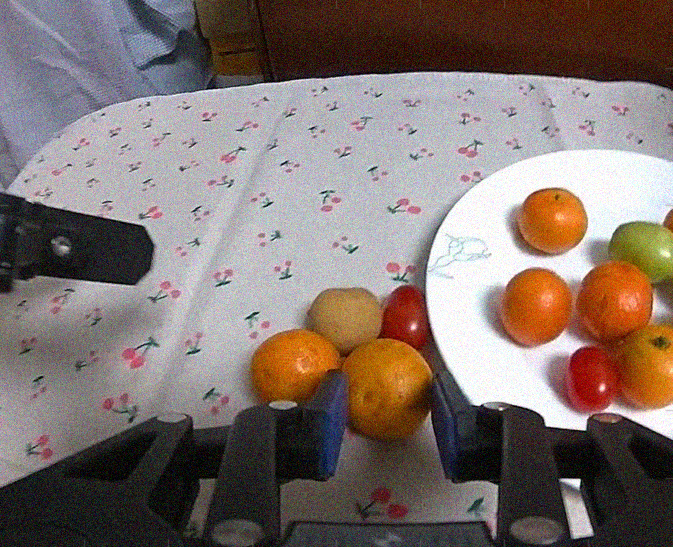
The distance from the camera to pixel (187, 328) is 9.0 inches.
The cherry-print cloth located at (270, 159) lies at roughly 12.4 inches from the camera.
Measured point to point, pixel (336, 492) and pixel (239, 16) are 21.7 inches apart.
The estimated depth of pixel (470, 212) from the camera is 9.3 inches.
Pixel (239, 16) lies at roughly 21.5 inches from the camera.
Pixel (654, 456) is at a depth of 2.8 inches.
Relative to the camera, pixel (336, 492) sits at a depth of 6.5 inches.
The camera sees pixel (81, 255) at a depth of 5.2 inches.
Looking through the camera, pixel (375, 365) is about 5.7 inches away.
